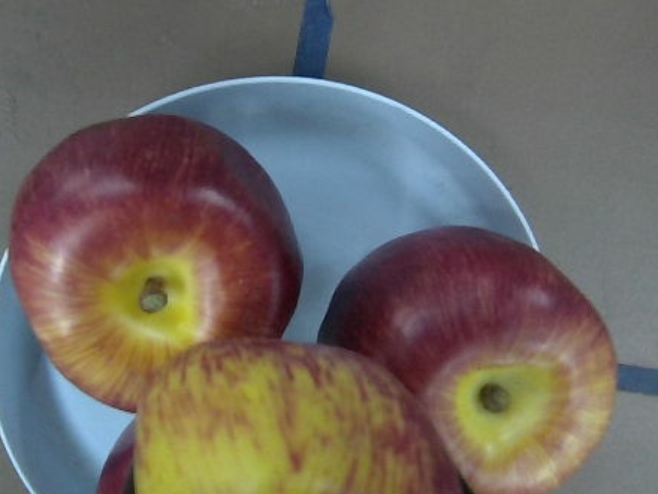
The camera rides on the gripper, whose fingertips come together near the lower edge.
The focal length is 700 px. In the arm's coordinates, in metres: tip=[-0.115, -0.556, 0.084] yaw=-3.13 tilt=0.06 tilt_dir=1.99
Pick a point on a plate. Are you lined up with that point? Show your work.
Plate: at (367, 172)
Spot straight below the gripper: (267, 363)
Gap right in the image ≈ 0.034 m
Gap up in the image ≈ 0.067 m
Image right, in the arm's axes = (cos(yaw), sin(yaw)) = (cos(-3.13), sin(-3.13)) = (-1.000, -0.012)
Image up, in the arm's axes = (-sin(yaw), cos(yaw)) = (0.012, -1.000)
Move = gap right × image right + gap up × image up = 0.034 × (-1.000, -0.012) + 0.067 × (0.012, -1.000) = (-0.033, -0.067) m
Target = tip + move = (-0.115, -0.556) + (-0.033, -0.067) = (-0.148, -0.623) m
Distance to move = √((-0.033)² + (-0.067)²) = 0.075 m
Lined up (within 0.02 m)? 0.075 ≥ 0.02, so no
